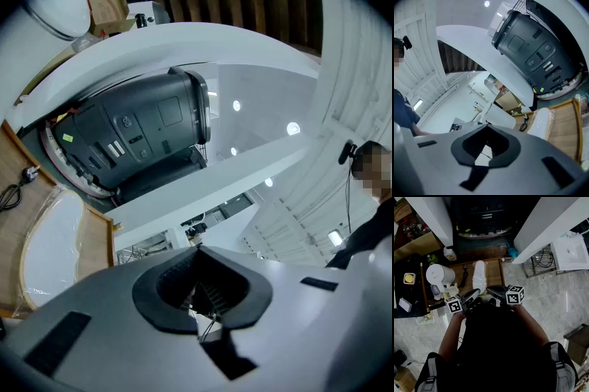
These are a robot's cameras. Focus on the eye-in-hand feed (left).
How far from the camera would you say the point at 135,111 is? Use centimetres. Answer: roughly 47.4 centimetres
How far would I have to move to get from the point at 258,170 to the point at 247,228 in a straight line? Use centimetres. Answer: roughly 337.8 centimetres
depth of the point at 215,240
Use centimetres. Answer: roughly 384.4 centimetres
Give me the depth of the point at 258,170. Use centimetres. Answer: roughly 77.1 centimetres
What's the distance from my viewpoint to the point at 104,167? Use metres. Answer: roughly 0.603 metres
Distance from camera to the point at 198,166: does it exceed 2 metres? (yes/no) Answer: no
